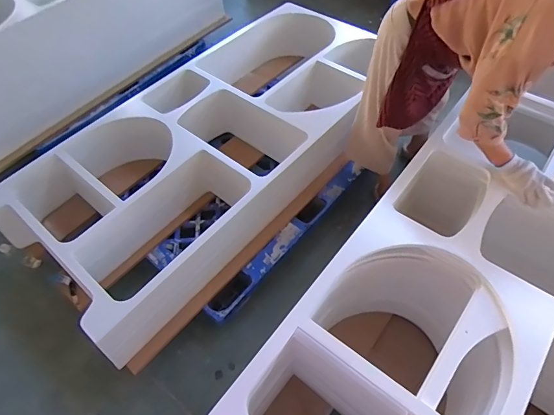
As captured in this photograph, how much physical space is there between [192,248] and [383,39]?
2.846 feet

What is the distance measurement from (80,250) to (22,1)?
3.393 ft

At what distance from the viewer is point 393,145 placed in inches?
57.94

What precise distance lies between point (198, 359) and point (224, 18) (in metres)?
1.870

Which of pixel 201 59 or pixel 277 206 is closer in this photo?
pixel 277 206

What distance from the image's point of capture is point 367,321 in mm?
1268

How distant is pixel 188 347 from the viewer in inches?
54.32

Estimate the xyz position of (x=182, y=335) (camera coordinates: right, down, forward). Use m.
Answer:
(-0.346, 0.468, 1.367)

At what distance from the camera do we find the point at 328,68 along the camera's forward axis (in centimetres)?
196.9

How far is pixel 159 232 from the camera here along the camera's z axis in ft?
4.915

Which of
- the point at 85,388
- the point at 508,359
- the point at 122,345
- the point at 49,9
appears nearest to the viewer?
the point at 508,359

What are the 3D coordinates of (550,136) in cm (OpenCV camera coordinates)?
(93.0, -24.0, 130.6)

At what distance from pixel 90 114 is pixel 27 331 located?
3.340 feet

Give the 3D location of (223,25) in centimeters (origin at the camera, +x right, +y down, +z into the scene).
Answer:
(-31.6, -107.5, 225.7)

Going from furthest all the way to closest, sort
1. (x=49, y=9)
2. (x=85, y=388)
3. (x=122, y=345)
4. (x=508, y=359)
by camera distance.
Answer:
(x=49, y=9), (x=85, y=388), (x=122, y=345), (x=508, y=359)

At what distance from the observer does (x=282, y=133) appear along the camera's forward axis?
187.0 cm

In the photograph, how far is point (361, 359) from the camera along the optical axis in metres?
0.915

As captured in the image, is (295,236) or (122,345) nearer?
(122,345)

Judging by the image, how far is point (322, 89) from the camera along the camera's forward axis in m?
2.047

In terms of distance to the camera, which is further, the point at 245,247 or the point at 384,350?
the point at 245,247

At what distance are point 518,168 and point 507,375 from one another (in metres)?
0.553

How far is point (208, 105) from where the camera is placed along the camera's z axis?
5.276 ft

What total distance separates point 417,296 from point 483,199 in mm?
342
